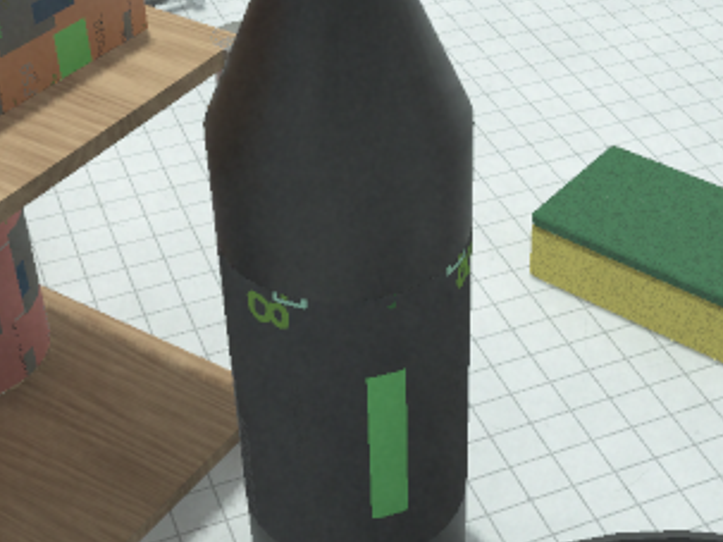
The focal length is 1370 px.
Find the real distance, not the image one, between the bottle at pixel (x=342, y=204) and the sponge at pixel (x=676, y=254). I need it in meters. Round it. Digits only. 0.26
What's the depth of the sponge at pixel (x=676, y=254) in this frame in meters? Round it. Digits only. 0.57
Tell me the distance from the camera to the bottle at pixel (x=342, y=204). I need it in meters. Round it. Digits only. 0.36
What's the range from the camera to the point at (x=246, y=251) in meters? Round it. Digits only. 0.38
In this picture, how far from the camera is the point at (x=149, y=106) in meters? Round it. Digits only. 0.43
From this vantage point, how far off is the point at (x=36, y=309) in meters? Round it. Digits only. 0.56
Judging from the image, how far is the point at (x=277, y=524) from the point at (x=246, y=20) in meters? Round it. Digits only. 0.17
